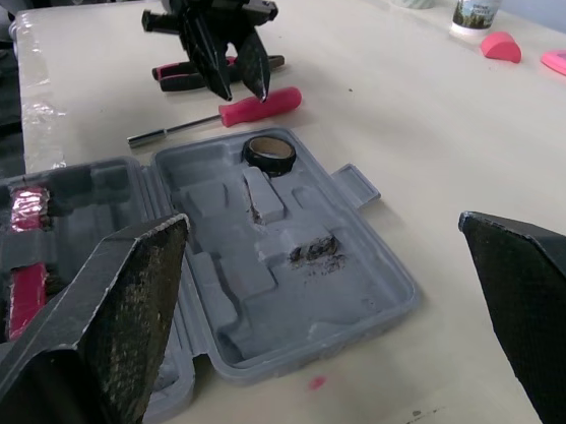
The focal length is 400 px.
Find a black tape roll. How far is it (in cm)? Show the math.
Location: (269, 154)
Opposite edges: (244, 141), (292, 165)
Size in pixels = √((292 - 244)² + (165 - 141)²) = 54 px
True size ≈ 4.4 cm
Depth = focal length · true size / size in pixels = 400 · 4.4 / 54 = 32.6 cm
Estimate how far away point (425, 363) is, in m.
0.206
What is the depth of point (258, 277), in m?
0.240
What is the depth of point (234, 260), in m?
0.249
